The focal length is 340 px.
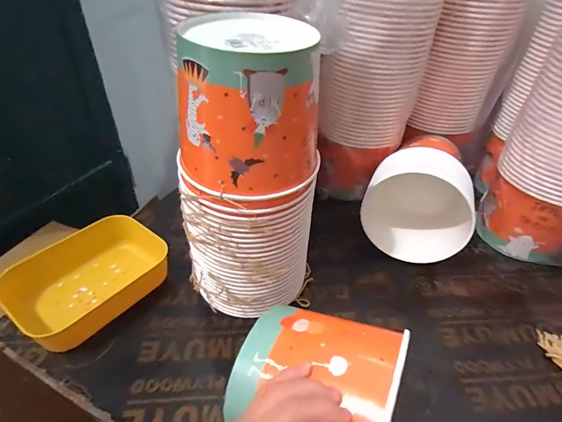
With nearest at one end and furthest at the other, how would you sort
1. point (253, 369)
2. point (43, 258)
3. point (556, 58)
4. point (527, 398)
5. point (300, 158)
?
point (253, 369) < point (300, 158) < point (527, 398) < point (556, 58) < point (43, 258)

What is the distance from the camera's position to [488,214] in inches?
24.04

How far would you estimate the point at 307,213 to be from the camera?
0.43m

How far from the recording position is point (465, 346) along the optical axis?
463 millimetres

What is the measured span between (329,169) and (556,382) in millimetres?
456

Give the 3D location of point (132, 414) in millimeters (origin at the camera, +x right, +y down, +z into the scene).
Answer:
(-167, 229, 381)

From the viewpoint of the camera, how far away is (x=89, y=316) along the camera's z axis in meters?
0.42

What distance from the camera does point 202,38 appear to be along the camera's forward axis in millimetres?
306

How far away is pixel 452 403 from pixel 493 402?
0.05 m

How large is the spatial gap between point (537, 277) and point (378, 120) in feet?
1.30

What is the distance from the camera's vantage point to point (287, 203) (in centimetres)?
36.9

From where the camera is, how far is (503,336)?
1.539 feet

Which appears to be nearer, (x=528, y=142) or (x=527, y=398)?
(x=527, y=398)

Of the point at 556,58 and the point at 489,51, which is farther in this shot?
the point at 489,51

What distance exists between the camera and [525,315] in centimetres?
49.8

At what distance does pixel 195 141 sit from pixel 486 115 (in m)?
0.61

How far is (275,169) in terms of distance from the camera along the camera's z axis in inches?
13.09

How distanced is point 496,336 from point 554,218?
215 mm

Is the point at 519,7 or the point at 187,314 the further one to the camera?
the point at 519,7

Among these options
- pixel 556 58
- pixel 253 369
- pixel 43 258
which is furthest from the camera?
pixel 43 258

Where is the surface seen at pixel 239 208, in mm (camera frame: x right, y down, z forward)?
(-42, -2, 349)

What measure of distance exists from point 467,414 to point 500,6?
1.975 feet

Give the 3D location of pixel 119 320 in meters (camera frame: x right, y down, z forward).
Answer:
(-0.221, 0.150, 0.464)
